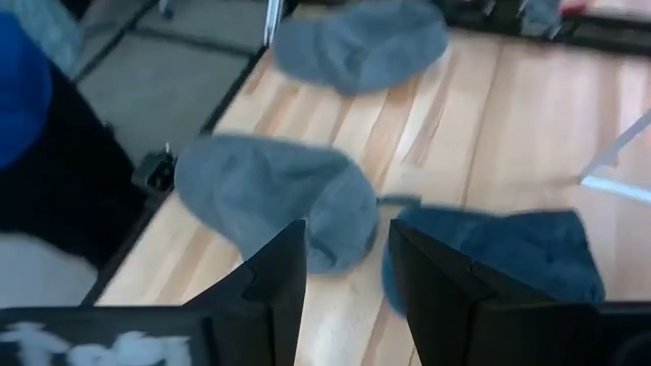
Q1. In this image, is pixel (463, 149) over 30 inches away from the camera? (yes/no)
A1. no

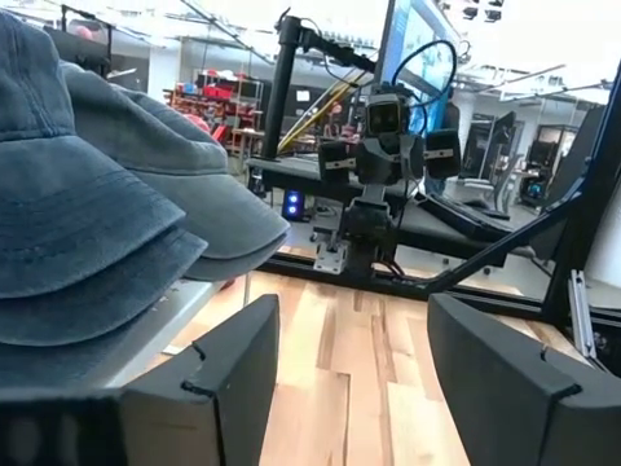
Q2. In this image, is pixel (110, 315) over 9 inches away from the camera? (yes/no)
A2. no

